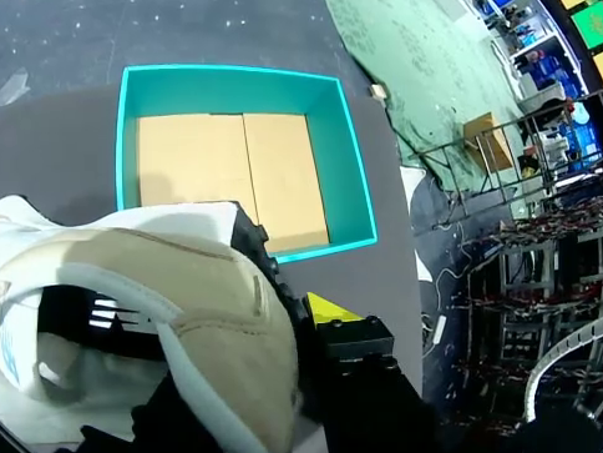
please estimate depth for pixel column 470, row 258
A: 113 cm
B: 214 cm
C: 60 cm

B

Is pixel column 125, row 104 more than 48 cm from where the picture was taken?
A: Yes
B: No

B

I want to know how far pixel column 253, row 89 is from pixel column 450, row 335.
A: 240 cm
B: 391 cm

A

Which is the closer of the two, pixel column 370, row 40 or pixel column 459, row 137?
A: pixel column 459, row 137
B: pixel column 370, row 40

B

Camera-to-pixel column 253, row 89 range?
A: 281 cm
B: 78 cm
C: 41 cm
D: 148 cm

C

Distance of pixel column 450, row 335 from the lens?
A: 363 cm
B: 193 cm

B

